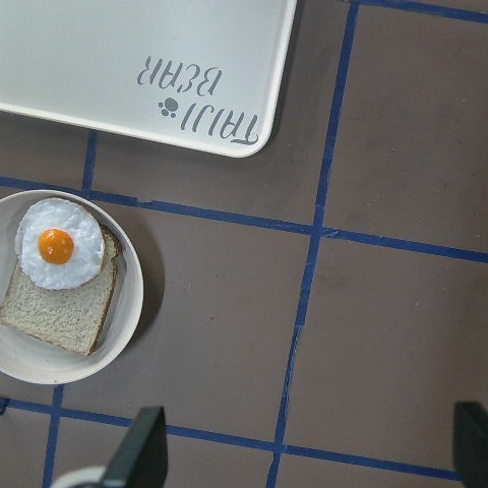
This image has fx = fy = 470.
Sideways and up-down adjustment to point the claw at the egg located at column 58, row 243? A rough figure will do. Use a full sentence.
To line the gripper up with the egg located at column 58, row 243, it should move 223 millimetres left and 31 millimetres up.
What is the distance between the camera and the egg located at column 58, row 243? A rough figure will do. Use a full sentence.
From the lens, the egg located at column 58, row 243 is about 461 millimetres away.
